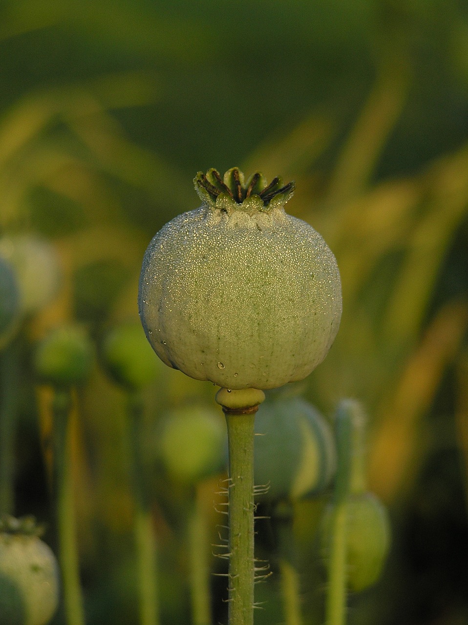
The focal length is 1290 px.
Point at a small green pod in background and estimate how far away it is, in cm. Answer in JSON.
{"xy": [293, 448], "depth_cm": 43.8}
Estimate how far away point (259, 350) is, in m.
0.332
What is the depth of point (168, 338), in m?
0.338
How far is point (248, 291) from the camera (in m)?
0.330
